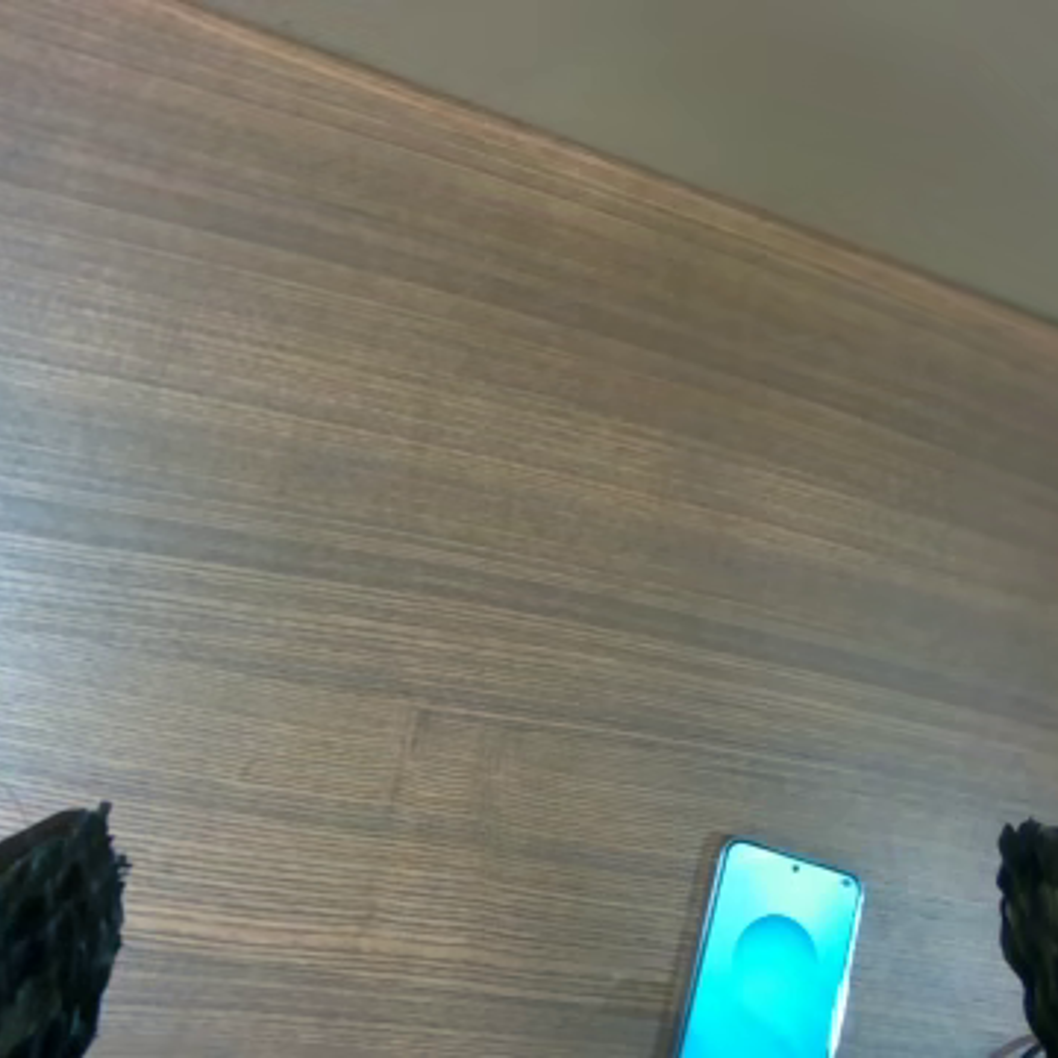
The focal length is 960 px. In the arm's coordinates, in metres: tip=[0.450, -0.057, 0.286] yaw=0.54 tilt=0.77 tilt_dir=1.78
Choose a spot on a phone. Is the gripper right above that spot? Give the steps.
Phone: at (765, 1009)
Where the gripper would land: (340, 807)
Gap right in the image ≈ 0.180 m
Gap up in the image ≈ -0.081 m
Image right, in the arm's axes = (cos(yaw), sin(yaw)) = (cos(0.54), sin(0.54)) = (0.858, 0.514)
Image up, in the arm's axes = (-sin(yaw), cos(yaw)) = (-0.514, 0.858)
Move = gap right × image right + gap up × image up = 0.180 × (0.858, 0.514) + (-0.081) × (-0.514, 0.858) = (0.196, 0.023) m
New position = tip + move = (0.450, -0.057) + (0.196, 0.023) = (0.646, -0.034) m
Length of the move = √(0.196² + 0.023²) = 0.197 m
Lined up (within 0.02 m)? 0.197 ≥ 0.02, so no
